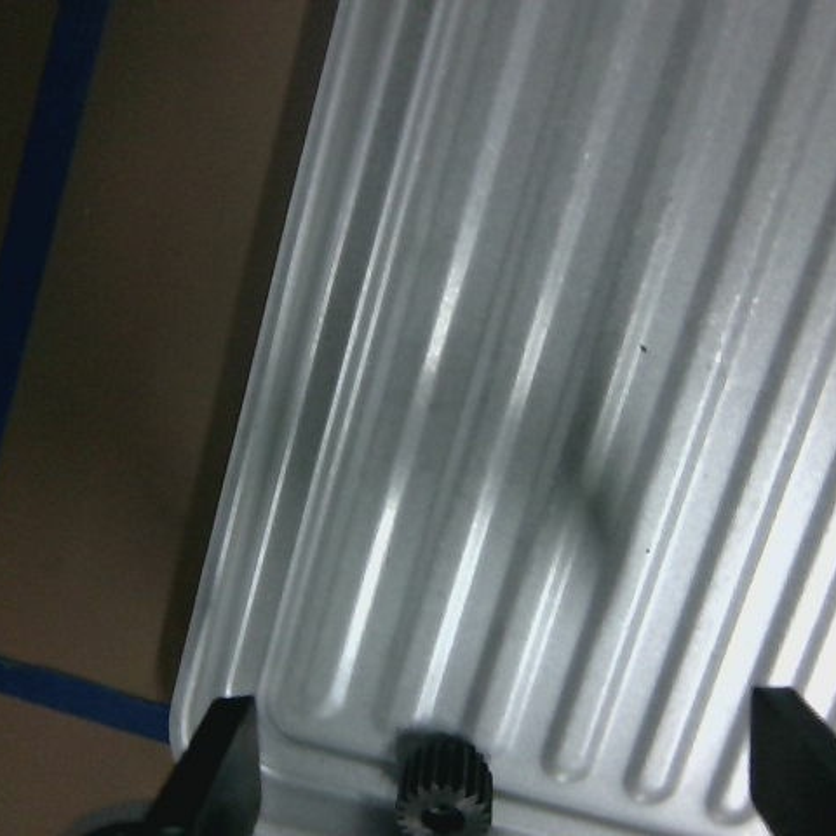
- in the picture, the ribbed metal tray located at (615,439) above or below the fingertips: above
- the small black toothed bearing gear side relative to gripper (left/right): left
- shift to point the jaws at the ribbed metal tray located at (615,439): 2.7 cm right, 5.1 cm up
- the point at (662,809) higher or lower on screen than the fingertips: lower
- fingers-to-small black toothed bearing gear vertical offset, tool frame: 2.7 cm down
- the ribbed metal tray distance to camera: 17.6 cm
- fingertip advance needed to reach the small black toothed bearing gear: 1.4 cm
